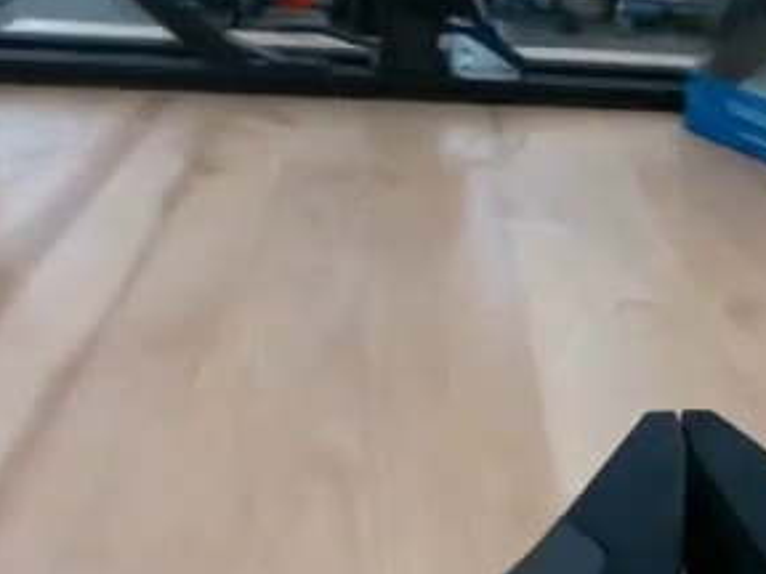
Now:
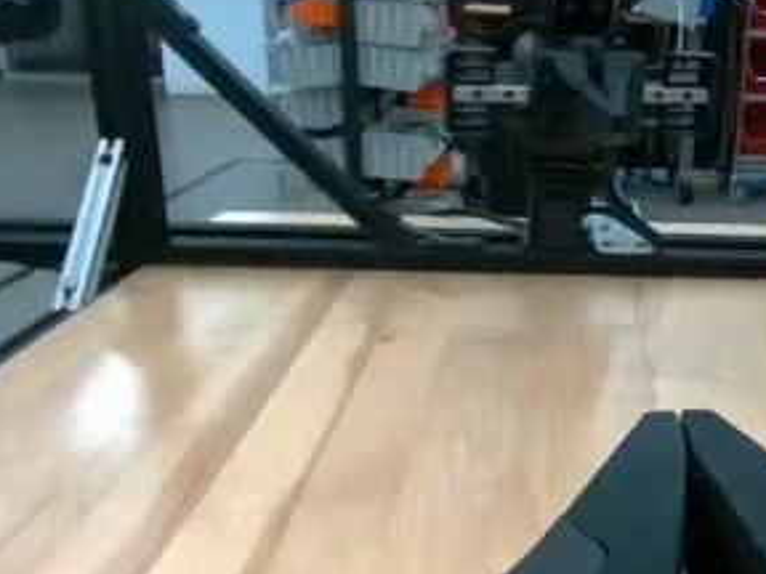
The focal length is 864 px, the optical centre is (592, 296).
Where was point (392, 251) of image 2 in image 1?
[217, 70]
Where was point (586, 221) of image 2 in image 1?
[443, 42]
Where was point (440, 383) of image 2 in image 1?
[269, 222]
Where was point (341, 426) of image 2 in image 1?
[148, 271]
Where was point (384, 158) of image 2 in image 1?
out of view
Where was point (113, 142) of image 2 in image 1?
out of view
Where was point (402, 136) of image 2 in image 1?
out of view
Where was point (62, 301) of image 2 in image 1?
out of view
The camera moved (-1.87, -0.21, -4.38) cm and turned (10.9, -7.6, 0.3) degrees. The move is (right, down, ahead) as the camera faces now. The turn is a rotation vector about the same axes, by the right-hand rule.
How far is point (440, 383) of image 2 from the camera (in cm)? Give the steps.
Same point in image 1: (269, 222)
Lens distortion: small
Without the rotation = (269, 222) rotated by (-10.9, 7.6, -0.3) degrees = (394, 388)
Parallax in x = 394 - 440 = -46 px
Pixels from centre = 394 - 592 = -198 px
Depth = (focal length * move right - pixels from centre * move ahead) / parallax = (864 * (-1.87) - (-198) * (-4.38)) / (-46) = (-1615.68 - 867.24) / (-46) = -2482.92 / (-46) = 54.0 cm
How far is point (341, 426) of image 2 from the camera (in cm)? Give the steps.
Same point in image 1: (148, 271)
Lens distortion: small
Without the rotation = (148, 271) rotated by (-10.9, 7.6, -0.3) degrees = (280, 436)
Parallax in x = 280 - 341 = -61 px
Pixels from centre = 280 - 592 = -312 px
Depth = (focal length * move right - pixels from centre * move ahead) / parallax = (864 * (-1.87) - (-312) * (-4.38)) / (-61) = (-1615.68 - 1366.56) / (-61) = -2982.24 / (-61) = 48.9 cm
